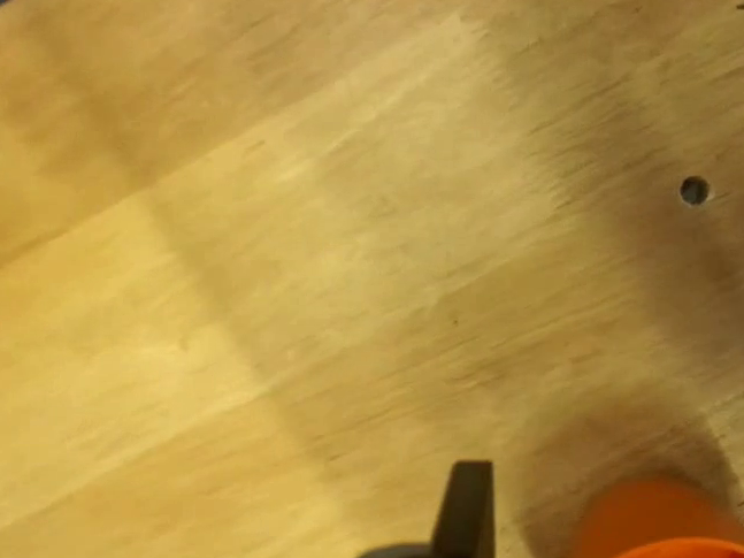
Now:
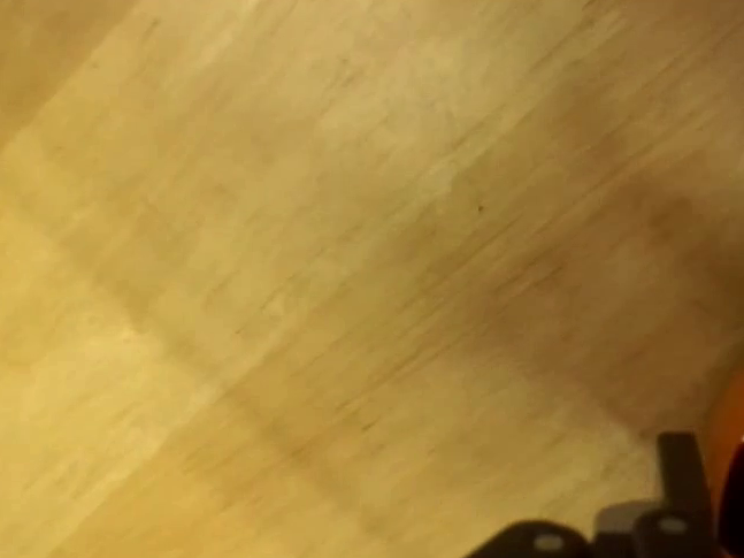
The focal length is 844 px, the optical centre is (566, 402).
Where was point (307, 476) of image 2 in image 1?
[278, 483]
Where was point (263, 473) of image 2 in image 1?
[245, 473]
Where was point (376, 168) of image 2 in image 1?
[388, 277]
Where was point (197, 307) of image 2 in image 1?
[231, 342]
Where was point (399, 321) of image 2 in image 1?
[377, 386]
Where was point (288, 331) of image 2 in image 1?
[293, 374]
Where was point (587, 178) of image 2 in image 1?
[534, 319]
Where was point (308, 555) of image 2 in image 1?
[262, 543]
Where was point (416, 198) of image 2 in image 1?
[411, 304]
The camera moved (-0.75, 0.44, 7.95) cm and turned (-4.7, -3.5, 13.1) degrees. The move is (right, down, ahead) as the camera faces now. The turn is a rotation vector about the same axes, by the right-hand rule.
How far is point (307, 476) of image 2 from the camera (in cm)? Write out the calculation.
Same point in image 1: (278, 483)
Lens distortion: small
Without the rotation = (278, 483) rotated by (4.7, 3.5, -13.1) degrees = (353, 469)
Shift in x = 353 - 307 = 46 px
Pixels from centre = 353 - 566 = -213 px
Depth = (focal length * move right - pixels from centre * move ahead) / shift = (844 * (-0.75) - (-213) * 7.95) / 46 = (-633 - (-1693.35)) / 46 = 1060.35 / 46 = 23.1 cm
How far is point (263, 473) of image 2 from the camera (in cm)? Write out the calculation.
Same point in image 1: (245, 473)
Lens distortion: small
Without the rotation = (245, 473) rotated by (4.7, 3.5, -13.1) degrees = (320, 467)
Shift in x = 320 - 263 = 57 px
Pixels from centre = 320 - 566 = -246 px
Depth = (focal length * move right - pixels from centre * move ahead) / shift = (844 * (-0.75) - (-246) * 7.95) / 57 = (-633 - (-1955.7)) / 57 = 1322.7 / 57 = 23.2 cm
